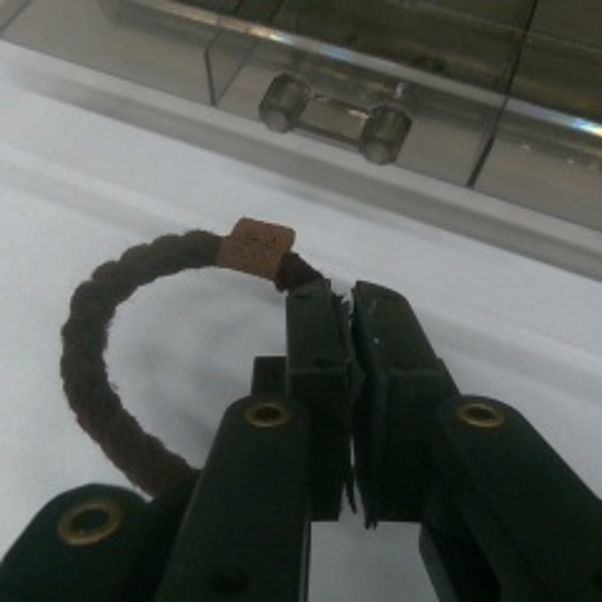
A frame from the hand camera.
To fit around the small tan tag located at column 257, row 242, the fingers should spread 1.2 cm.
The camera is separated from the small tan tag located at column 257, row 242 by 10.4 cm.
